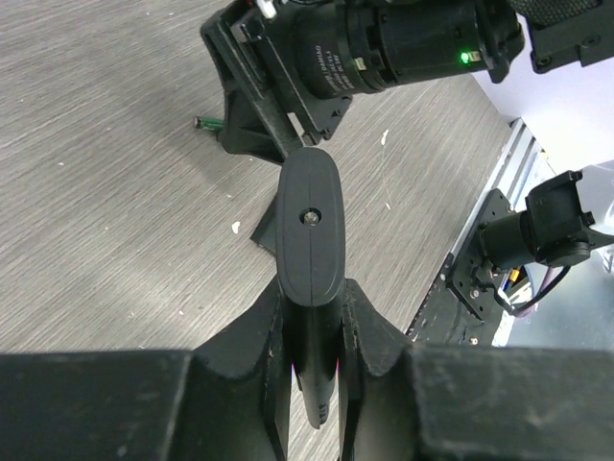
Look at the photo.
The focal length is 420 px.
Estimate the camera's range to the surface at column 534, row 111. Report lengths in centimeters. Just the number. 68
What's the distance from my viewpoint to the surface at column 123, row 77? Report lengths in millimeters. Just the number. 332
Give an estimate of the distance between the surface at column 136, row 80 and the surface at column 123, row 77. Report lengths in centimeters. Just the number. 1
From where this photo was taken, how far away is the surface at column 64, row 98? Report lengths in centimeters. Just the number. 30
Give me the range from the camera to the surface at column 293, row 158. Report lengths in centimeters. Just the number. 9
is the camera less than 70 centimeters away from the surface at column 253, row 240 yes
